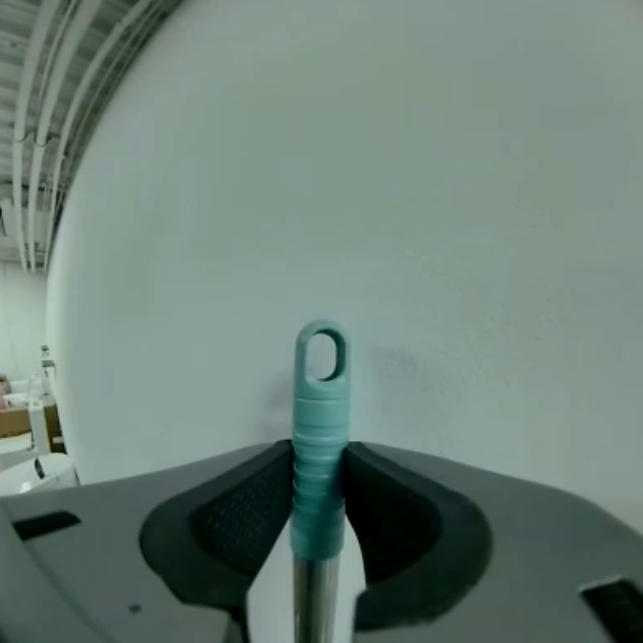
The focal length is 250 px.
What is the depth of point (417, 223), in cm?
10.1
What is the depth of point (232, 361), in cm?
16.1
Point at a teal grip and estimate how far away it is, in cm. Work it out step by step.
Position in the image: (321, 402)
Opposite edges: (292, 440), (347, 440)
Span in the image = 347 - 292 = 55 px
Actual span: about 2.3 cm
Distance from the camera = focal length * actual span / span in the image = 250 * 2.3 / 55 = 10.5 cm
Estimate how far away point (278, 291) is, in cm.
14.2
